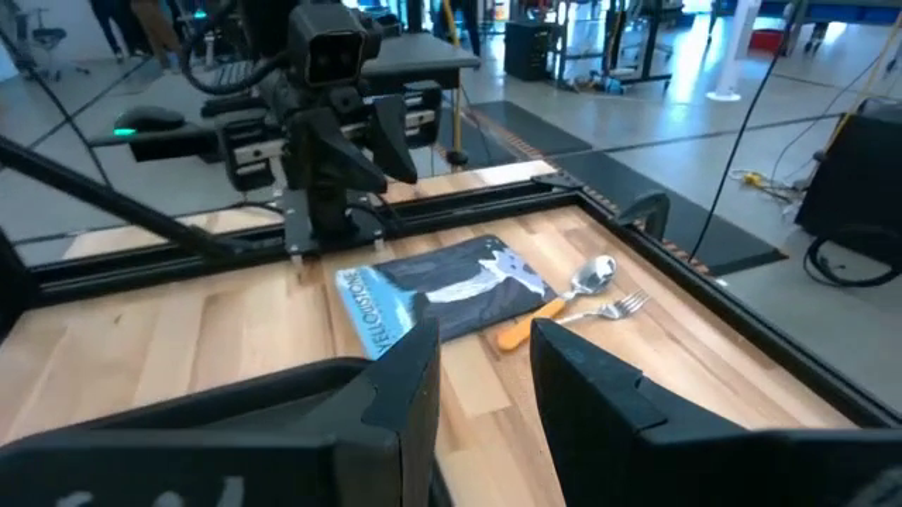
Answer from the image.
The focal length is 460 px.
What forward advance puts the fingertips level with the fork at (620, 306)? In mm, please. Number only. Answer: 341
Is the fork at (620, 306) on the left or right of the gripper as seen in the photo? Answer: right
Please estimate the fingertips' distance from the spoon at (592, 272). In mm, please. Number only. Answer: 431
do i go right to grab the dark blue packet at (439, 297)? Answer: no
From the fingertips, how far forward (along the gripper axis) is the dark blue packet at (439, 297)? In mm, please. Number only. Answer: 359
